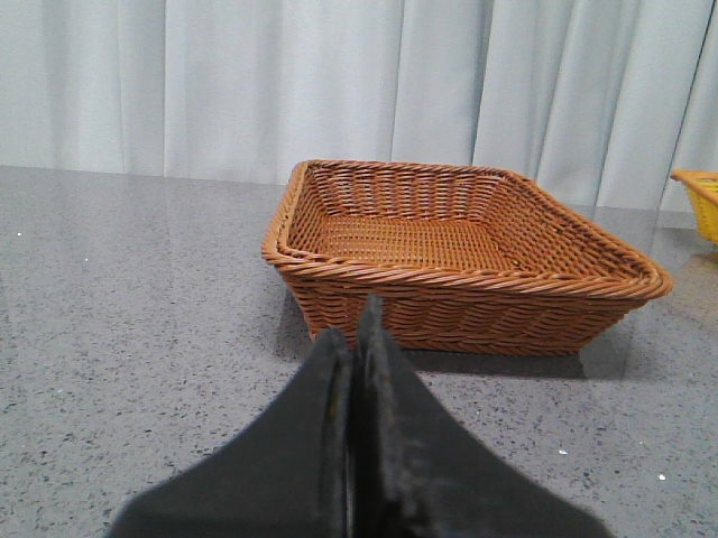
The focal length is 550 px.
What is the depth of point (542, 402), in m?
0.306
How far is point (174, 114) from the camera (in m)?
0.751
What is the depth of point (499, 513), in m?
0.058
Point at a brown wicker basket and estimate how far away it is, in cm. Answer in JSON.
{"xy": [460, 280], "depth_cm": 29.8}
